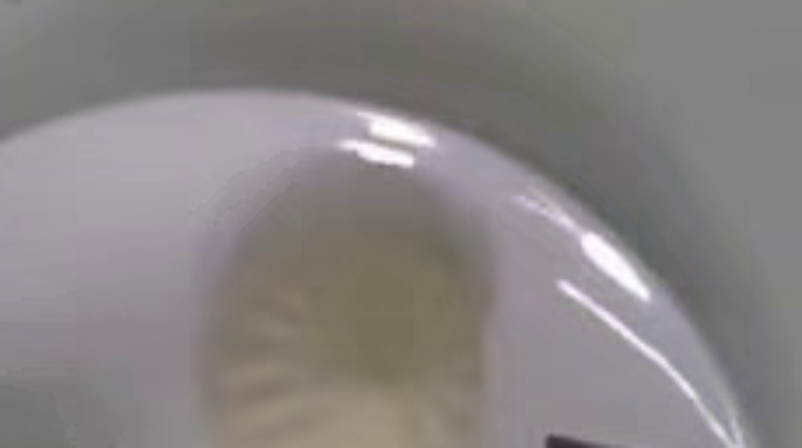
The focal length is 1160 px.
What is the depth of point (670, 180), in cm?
36.0
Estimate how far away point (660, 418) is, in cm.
33.1
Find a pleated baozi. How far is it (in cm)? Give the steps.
Position in the image: (344, 362)
Endpoints: (204, 374), (481, 374)
Size in pixels = 481 − 204 = 277 px
True size ≈ 7.7 cm
Distance = focal length × true size / size in pixels = 1160 × 7.7 / 277 = 32.2 cm
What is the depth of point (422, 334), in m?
0.310
